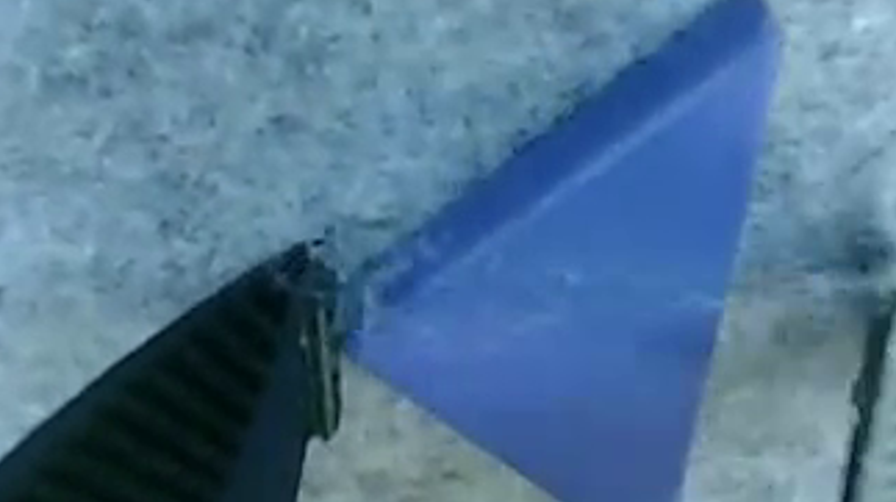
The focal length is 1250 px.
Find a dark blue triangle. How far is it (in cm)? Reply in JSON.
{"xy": [545, 314], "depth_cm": 10.6}
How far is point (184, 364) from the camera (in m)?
0.10
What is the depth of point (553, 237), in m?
0.10
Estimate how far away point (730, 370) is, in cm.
11.7
